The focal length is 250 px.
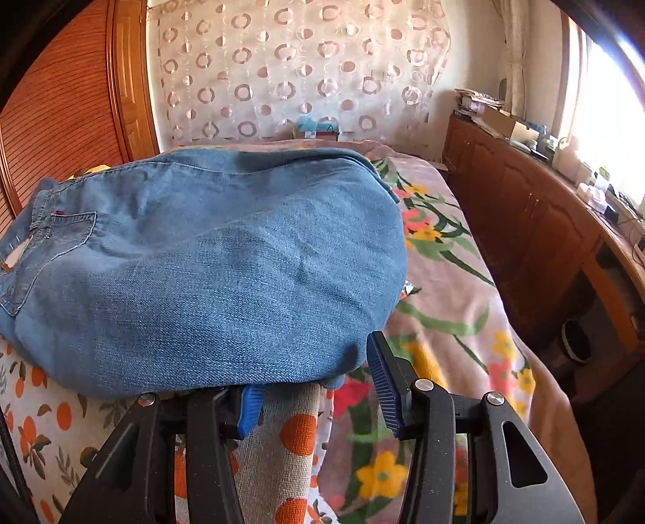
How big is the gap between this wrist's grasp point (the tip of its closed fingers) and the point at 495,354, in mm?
451

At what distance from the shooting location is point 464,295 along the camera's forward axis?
50.2 cm

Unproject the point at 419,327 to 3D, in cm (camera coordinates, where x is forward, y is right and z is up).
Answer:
(43.2, 18.0, -9.8)

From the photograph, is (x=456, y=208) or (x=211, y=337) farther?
(x=456, y=208)

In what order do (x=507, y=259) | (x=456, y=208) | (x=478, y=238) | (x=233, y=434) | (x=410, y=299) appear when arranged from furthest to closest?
(x=478, y=238)
(x=507, y=259)
(x=456, y=208)
(x=410, y=299)
(x=233, y=434)

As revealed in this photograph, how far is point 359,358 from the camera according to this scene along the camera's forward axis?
117 millimetres

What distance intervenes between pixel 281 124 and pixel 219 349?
1.995m

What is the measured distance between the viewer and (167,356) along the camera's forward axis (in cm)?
7.1

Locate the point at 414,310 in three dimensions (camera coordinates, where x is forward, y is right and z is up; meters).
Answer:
(0.464, 0.179, -0.070)

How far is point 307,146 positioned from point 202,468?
4.032ft

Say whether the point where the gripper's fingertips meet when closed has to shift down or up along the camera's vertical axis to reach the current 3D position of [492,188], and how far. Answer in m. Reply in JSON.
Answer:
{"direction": "up", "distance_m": 0.514}

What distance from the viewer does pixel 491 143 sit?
1045mm

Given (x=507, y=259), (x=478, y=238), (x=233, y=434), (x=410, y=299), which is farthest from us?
(x=478, y=238)

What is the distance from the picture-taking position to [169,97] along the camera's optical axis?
1.407 m

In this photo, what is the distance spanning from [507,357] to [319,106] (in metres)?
1.877

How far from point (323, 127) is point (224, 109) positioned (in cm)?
81.5

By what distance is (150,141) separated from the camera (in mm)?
1564

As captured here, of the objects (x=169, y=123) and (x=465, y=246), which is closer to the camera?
(x=465, y=246)

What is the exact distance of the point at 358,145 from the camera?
111.7cm

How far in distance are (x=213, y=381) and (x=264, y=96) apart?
6.594 feet

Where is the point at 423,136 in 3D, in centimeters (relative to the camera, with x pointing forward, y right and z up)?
(159.8, 77.4, 105.2)

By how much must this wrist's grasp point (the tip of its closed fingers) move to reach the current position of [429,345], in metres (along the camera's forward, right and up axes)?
(0.278, 0.191, -0.091)

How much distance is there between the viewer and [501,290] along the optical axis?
104.8 cm

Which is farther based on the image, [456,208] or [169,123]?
[169,123]

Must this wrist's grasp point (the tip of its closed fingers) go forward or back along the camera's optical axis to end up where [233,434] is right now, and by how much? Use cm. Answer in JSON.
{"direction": "back", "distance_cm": 6.8}

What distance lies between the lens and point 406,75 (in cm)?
128.3

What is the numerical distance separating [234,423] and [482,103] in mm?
1934
